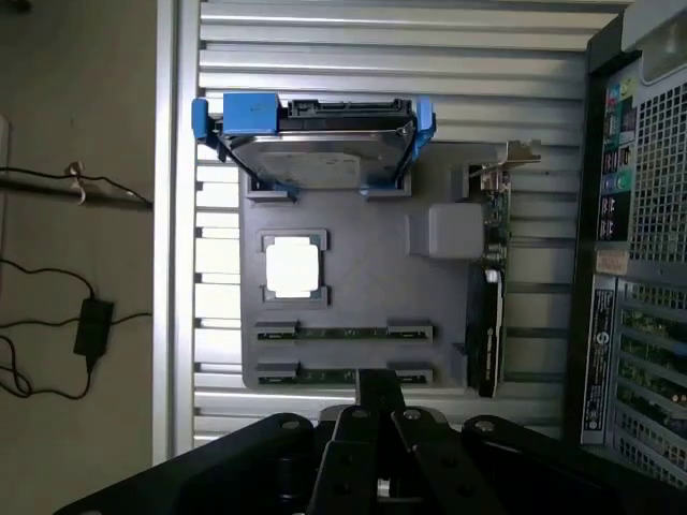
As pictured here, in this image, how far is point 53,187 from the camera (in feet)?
1.628

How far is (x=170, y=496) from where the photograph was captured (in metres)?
0.075

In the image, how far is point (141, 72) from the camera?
1192 mm

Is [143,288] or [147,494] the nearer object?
[147,494]

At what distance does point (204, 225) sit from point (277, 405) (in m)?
0.171

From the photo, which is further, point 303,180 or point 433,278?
point 433,278

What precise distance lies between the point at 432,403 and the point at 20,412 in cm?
140.1

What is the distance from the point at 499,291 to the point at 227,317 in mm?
227

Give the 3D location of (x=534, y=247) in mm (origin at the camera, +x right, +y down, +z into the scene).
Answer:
(165, -13, 363)

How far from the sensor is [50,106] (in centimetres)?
121.1

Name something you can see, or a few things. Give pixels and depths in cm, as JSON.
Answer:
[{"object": "square processor", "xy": [295, 266], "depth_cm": 34.5}, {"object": "tall green expansion card", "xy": [494, 268], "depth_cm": 28.4}, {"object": "grey holder block", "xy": [365, 285], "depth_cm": 35.7}, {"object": "silver hard drive", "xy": [317, 145], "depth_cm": 21.9}]

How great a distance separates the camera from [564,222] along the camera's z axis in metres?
0.360

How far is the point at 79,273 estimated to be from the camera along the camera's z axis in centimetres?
121.8

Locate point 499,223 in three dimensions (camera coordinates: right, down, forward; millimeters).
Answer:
(105, -26, 281)

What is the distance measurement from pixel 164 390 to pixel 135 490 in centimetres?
33.1

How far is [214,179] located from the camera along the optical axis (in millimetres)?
367

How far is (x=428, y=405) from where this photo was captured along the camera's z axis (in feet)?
1.209

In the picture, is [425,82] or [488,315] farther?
[425,82]
